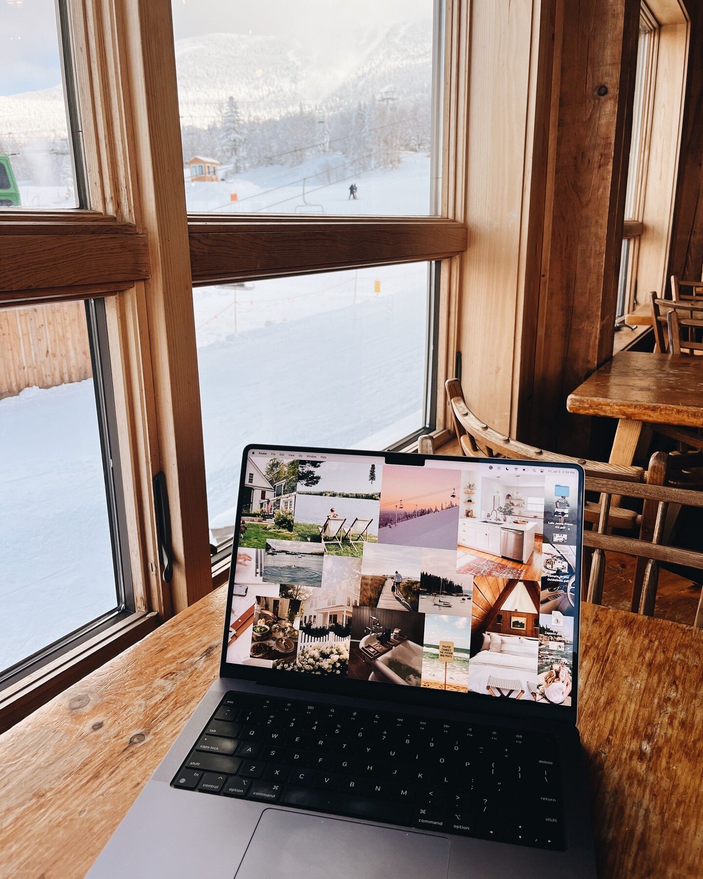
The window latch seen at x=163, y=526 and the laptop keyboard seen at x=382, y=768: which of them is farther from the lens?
The window latch.
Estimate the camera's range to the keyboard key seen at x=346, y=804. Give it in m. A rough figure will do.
~0.70 m.
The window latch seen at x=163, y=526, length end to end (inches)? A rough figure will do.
~5 in.
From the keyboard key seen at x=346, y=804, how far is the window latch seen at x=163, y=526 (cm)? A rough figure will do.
~51 cm.
